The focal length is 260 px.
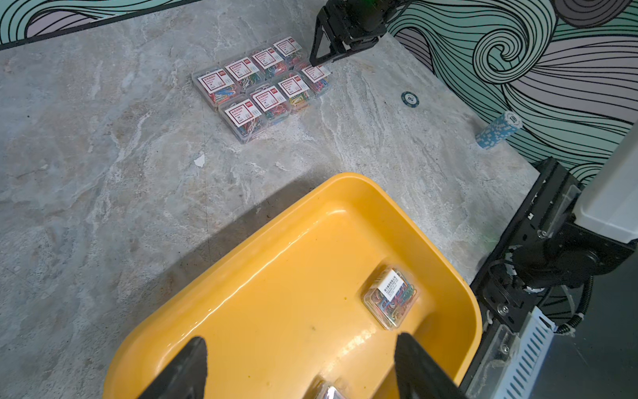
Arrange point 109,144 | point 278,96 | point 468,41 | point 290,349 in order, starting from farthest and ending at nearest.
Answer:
1. point 468,41
2. point 278,96
3. point 109,144
4. point 290,349

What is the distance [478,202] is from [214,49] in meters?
0.544

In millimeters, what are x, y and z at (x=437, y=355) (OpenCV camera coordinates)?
(138, 172, 328)

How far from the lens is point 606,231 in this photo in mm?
316

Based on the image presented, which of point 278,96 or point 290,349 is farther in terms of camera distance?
point 278,96

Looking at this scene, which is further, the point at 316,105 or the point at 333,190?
the point at 316,105

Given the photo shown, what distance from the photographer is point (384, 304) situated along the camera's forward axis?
34.4 cm

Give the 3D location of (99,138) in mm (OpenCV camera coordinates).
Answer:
(-306, -80, 345)

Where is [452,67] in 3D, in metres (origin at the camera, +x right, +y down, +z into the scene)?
(0.317, -0.297, 0.652)

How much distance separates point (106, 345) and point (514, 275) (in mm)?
552

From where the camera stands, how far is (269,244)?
327 mm

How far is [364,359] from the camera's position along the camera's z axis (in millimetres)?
330

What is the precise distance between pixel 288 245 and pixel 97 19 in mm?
517

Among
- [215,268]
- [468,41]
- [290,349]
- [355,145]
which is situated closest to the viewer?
[215,268]

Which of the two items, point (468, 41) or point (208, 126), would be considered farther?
point (468, 41)

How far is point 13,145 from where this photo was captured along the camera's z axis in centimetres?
30.9

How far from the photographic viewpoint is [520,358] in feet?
1.298

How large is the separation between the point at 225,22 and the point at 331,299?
1.680 ft

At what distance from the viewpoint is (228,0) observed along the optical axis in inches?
20.87

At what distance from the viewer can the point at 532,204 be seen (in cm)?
53.3

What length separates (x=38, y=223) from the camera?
28.7 cm

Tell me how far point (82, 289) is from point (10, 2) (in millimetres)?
429

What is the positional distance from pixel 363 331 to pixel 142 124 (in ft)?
1.342
